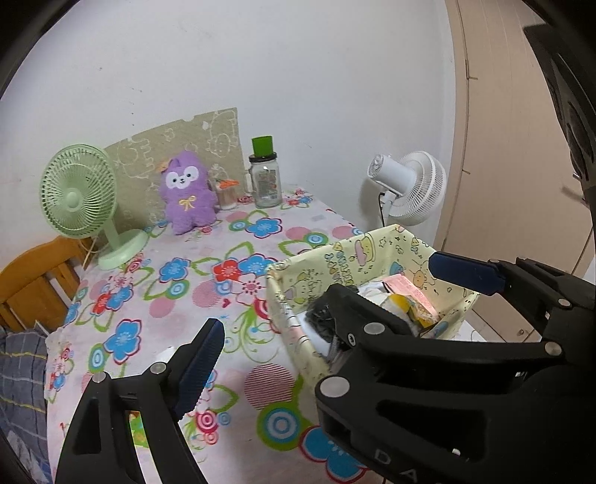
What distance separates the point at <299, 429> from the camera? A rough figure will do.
19 cm
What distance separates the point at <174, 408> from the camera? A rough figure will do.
6 cm
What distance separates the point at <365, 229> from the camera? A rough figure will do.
100 cm
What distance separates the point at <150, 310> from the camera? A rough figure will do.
32 cm
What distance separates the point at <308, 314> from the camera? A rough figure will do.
27 cm
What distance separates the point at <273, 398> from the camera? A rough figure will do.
22 cm
